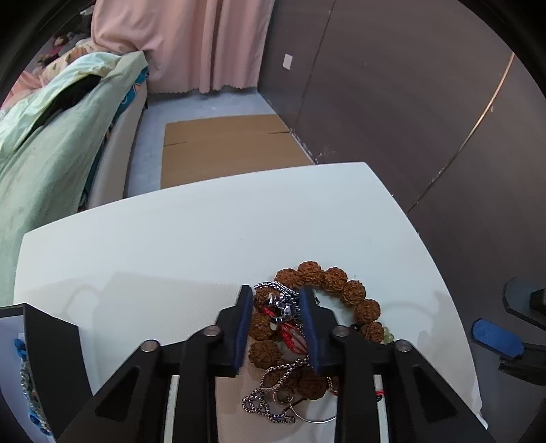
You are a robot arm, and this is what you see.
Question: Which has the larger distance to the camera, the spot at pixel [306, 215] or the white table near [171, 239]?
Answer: spot at pixel [306, 215]

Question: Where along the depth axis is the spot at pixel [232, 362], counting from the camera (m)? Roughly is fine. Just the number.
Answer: 0.06

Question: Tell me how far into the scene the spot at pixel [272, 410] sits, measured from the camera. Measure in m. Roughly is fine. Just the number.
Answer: 0.10

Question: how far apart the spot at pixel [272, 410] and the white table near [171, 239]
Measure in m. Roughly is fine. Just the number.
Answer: 0.14

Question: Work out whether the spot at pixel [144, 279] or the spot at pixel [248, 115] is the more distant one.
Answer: spot at pixel [248, 115]

